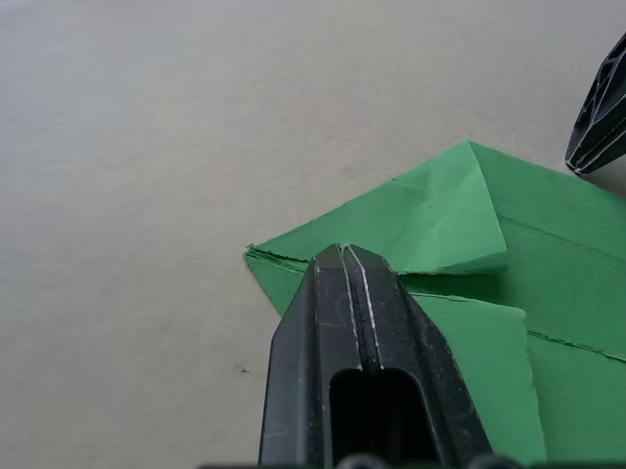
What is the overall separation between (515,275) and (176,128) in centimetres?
11.2

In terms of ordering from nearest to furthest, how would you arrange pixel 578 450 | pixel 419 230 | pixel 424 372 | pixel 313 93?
pixel 424 372
pixel 578 450
pixel 419 230
pixel 313 93

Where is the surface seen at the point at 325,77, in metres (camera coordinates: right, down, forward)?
(0.005, -0.062, 0.153)

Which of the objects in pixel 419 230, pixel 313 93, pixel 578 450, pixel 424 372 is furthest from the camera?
pixel 313 93

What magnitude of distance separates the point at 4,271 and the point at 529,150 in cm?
17.9

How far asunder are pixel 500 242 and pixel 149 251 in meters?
0.09

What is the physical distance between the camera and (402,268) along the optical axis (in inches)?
4.02

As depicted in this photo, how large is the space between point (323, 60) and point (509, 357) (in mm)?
129

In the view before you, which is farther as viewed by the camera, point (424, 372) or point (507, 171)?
point (507, 171)

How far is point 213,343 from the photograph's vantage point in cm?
8.9

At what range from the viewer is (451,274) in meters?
0.10

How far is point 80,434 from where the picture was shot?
0.07 metres

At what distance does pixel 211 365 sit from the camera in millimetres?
86

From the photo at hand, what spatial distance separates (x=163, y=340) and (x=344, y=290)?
1.81 inches

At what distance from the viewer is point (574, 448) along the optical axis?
0.272 feet

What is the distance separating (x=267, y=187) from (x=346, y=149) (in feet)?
0.11

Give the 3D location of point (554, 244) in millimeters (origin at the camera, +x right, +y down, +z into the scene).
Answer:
(75, 3, 118)

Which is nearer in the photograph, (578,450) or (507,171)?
(578,450)

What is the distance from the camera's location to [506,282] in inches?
4.17

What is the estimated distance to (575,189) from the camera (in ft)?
0.46

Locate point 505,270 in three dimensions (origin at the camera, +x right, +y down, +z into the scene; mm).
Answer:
(54, 10, 107)

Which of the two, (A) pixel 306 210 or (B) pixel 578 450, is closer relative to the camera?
(B) pixel 578 450

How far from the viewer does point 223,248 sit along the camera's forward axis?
0.10 meters
